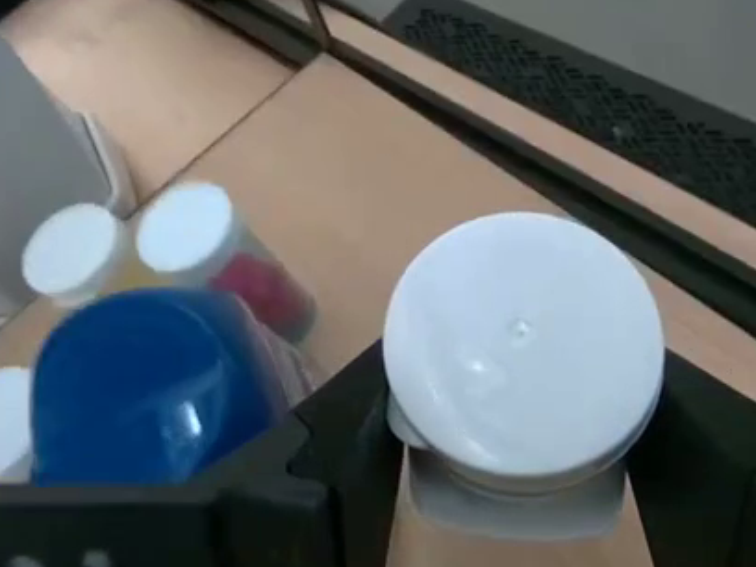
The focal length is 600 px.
**Question:** If the robot kept only the right half of the image, would the white bottle at 523,349 still be visible?
(1) no
(2) yes
**Answer:** 2

**Question:** If a robot sorting these two by position mixed up its rule and ordered them right-to-left instead of left-to-right, which comes first, the white cap at 75,251 or the white bottle at 523,349?
(1) the white cap
(2) the white bottle
**Answer:** 2

**Question:** If the screen darkens row by row starting at the top, which of the white cap at 75,251 or the white bottle at 523,349 goes dark first?
(1) the white bottle
(2) the white cap
**Answer:** 2

**Question:** After exchanging the two side halves of this picture, would the left half contain the white cap at 75,251?
(1) yes
(2) no
**Answer:** 2

